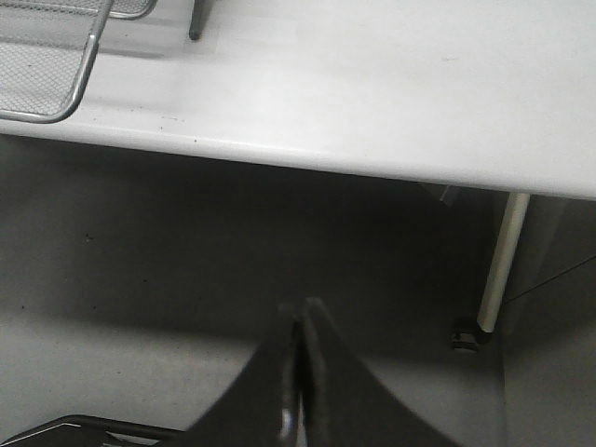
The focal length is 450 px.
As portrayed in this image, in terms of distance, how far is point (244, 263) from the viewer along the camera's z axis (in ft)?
3.351

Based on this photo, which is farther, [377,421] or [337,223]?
[337,223]

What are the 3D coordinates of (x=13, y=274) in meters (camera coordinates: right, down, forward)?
(-0.618, 0.129, 0.987)

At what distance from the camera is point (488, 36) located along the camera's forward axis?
0.440 meters

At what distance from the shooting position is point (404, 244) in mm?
1055

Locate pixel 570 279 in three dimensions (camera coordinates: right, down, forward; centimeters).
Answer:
(38.2, 9.4, 65.4)

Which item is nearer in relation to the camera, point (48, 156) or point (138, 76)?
point (138, 76)

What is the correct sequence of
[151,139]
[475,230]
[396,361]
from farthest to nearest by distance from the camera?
1. [475,230]
2. [396,361]
3. [151,139]

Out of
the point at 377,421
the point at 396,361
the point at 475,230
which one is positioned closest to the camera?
the point at 377,421

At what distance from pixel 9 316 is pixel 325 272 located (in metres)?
0.666

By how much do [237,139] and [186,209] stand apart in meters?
0.717

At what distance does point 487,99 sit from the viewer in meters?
0.409

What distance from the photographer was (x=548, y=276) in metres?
0.722

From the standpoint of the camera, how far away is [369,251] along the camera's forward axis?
104.5 centimetres

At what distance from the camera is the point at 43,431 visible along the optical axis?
2.715 feet

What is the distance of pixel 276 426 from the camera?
0.211 feet

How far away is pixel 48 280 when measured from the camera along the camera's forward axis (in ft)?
3.229

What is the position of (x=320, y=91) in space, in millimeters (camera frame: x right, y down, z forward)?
(17, -109, 407)

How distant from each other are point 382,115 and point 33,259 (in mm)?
908

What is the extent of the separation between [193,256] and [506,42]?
774mm

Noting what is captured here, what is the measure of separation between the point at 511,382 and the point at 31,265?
1003 millimetres

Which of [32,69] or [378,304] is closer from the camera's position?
[32,69]

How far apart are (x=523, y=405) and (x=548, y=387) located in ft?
0.347
